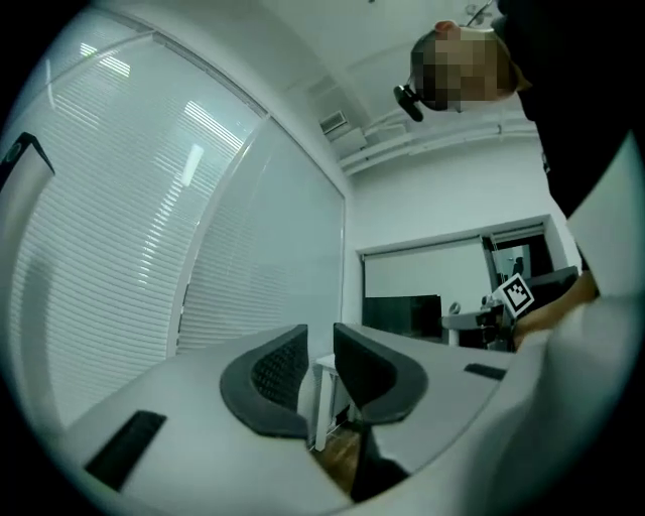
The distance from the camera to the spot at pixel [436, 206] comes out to 125.4 cm.
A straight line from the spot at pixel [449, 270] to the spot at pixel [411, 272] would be 36.3 cm long.
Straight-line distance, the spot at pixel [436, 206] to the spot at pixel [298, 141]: 142.1 cm.
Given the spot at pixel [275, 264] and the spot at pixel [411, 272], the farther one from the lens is the spot at pixel [411, 272].
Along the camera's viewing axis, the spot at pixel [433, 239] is 124.1 cm out.
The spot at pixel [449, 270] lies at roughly 114.2 cm from the camera.
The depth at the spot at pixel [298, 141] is 108.1 cm.
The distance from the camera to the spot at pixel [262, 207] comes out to 77.7 cm.
